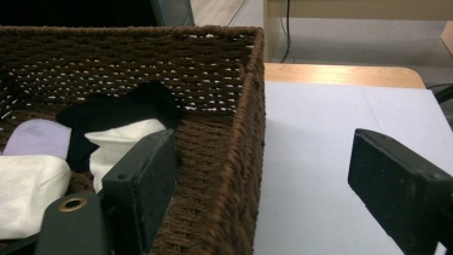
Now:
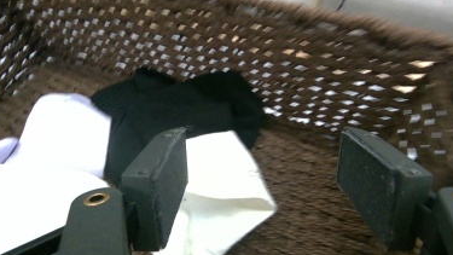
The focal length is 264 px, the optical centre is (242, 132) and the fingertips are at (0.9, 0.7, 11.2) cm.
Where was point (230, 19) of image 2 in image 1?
[140, 45]
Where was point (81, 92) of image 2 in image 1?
[51, 119]
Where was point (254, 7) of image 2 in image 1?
[150, 34]
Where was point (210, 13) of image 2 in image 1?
[128, 44]
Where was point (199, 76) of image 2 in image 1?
[133, 90]
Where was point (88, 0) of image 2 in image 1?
[51, 52]
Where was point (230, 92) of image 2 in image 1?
[153, 95]
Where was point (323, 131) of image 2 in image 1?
[226, 113]
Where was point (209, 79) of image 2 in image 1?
[139, 90]
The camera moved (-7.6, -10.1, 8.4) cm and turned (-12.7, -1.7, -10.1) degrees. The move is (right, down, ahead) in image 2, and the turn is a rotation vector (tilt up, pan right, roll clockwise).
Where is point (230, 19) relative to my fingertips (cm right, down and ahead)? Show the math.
In image 1: (140, 45)
Lens distortion: small
Corrected for the turn = (140, 45) rotated by (12.7, 1.7, 10.1) degrees = (162, -43)
Parallax in x = 162 − 230 = -68 px
Pixels from centre = 162 − 242 = -80 px
Depth = (focal length × move right − pixels from centre × move ahead) ÷ parallax = (264 × (-7.6) − (-80) × 8.4) ÷ (-68) = (-2006.4 − (-672)) ÷ (-68) = -1334.4 ÷ (-68) = 19.6 cm
Right of the camera = (x − centre x) × depth ÷ focal length = (230 − 242) × 19.6 ÷ 264 = -0.9 cm
Down from the camera = (y − centre y) × depth ÷ focal length = (19 − 132) × 19.6 ÷ 264 = -8.4 cm
Offset = (right, down, depth) − fingertips = (-0.9, -8.4, 19.6) − (0.9, 0.7, 11.2) = (-1.8, -9.1, 8.4) cm
Between the fingers? no
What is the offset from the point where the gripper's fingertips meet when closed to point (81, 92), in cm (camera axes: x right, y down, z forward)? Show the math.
In image 1: (51, 119)
Lens distortion: small
Corrected for the turn = (51, 119) rotated by (12.7, 1.7, 10.1) degrees = (64, 26)
Parallax in y = 26 − 92 = -66 px
Pixels from centre = 26 − 132 = -106 px
Depth = (focal length × move down − pixels from centre × move ahead) ÷ parallax = (264 × (-10.1) − (-106) × 8.4) ÷ (-66) = (-2666.4 − (-890.4)) ÷ (-66) = -1776 ÷ (-66) = 26.9 cm
Right of the camera ≈ -16.5 cm
Down from the camera ≈ -4.2 cm
Offset = (right, down, depth) − fingertips = (-16.5, -4.2, 26.9) − (0.9, 0.7, 11.2) = (-17.4, -4.9, 15.7) cm
Between the fingers? no
